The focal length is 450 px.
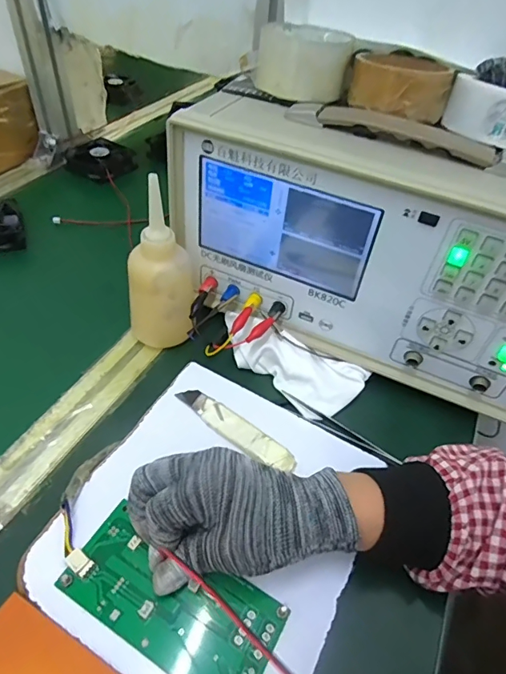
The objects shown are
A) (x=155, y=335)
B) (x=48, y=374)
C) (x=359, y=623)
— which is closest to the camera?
(x=359, y=623)

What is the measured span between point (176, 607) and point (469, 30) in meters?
0.62

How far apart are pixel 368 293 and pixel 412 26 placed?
1.122 feet

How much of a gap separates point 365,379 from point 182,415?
0.575 feet

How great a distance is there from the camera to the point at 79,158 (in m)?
0.67

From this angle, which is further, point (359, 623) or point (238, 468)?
point (359, 623)

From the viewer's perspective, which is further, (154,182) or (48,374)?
(48,374)

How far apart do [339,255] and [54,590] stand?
315mm

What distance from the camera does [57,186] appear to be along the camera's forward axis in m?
0.63

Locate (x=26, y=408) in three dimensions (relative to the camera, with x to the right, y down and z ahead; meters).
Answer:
(-0.254, 0.080, 0.501)

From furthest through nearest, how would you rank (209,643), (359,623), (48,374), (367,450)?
1. (48,374)
2. (367,450)
3. (359,623)
4. (209,643)

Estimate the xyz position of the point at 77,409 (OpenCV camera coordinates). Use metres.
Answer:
(-0.154, 0.063, 0.390)

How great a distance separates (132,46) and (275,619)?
620mm

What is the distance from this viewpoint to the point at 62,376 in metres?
0.53

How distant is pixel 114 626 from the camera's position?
0.881 feet

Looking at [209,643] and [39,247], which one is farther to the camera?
[39,247]

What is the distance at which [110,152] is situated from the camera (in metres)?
0.69

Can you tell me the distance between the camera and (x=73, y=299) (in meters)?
0.55

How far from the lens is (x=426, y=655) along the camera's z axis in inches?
12.18

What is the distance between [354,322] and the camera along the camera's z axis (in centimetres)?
51.6

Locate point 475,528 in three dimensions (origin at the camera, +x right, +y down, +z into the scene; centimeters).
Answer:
(14.5, 12.5, 29.1)

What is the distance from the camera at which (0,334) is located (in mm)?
504

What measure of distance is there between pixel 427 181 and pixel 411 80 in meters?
0.09
